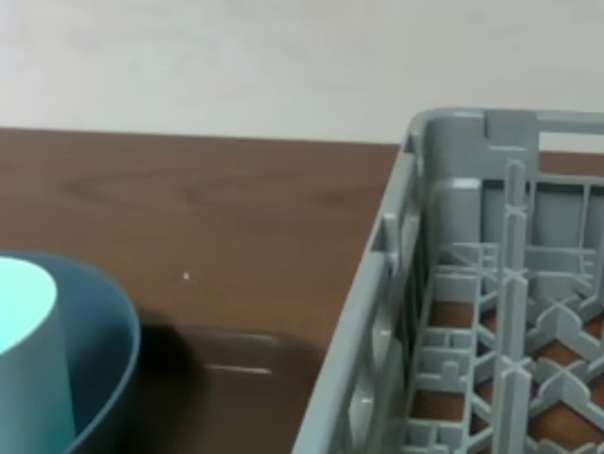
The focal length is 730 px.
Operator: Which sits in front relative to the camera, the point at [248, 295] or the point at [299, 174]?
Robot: point at [248, 295]
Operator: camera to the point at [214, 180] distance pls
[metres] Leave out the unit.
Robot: 0.579
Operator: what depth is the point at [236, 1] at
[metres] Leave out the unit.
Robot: 0.594
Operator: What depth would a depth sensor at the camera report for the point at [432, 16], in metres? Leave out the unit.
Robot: 0.556
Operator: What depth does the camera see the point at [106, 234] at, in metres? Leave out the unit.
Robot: 0.520
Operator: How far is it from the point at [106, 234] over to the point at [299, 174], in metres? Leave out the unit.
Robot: 0.148
